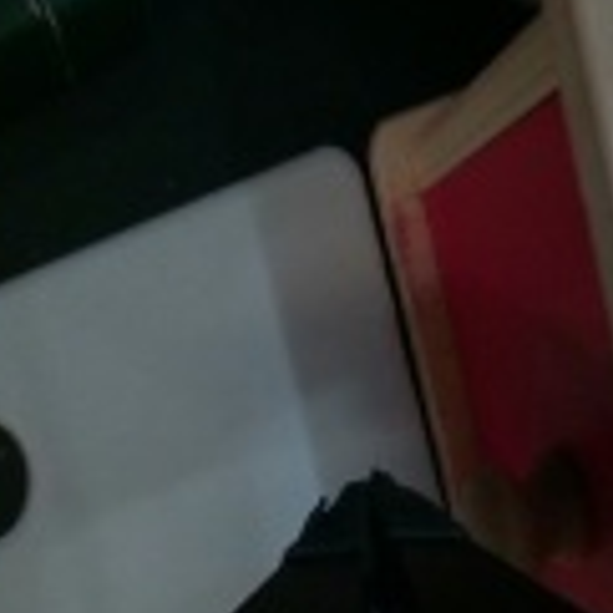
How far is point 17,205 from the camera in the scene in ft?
0.746

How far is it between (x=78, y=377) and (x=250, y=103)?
0.255ft

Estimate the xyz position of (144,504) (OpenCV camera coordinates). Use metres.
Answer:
(-0.046, 0.042, 0.224)

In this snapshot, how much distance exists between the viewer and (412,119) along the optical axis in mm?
240

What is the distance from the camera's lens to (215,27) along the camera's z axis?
0.240m

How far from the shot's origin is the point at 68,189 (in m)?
0.230

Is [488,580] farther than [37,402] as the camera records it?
No

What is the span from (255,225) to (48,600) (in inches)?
3.91

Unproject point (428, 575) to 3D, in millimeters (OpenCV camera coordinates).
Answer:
(16, 26, 102)

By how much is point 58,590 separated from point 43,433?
3.3 centimetres

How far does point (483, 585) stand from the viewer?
0.097 meters

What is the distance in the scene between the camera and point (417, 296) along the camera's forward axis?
23.4 centimetres

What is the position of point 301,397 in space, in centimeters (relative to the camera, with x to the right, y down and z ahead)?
(-0.1, 2.0, 23.2)

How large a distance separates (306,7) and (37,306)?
0.335 ft

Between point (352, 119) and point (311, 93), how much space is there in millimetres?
13

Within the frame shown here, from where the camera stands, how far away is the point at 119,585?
0.221 metres

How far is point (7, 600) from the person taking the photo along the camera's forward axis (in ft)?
0.710

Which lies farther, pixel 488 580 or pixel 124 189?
pixel 124 189

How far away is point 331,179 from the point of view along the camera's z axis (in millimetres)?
239

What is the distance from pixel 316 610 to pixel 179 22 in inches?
6.85
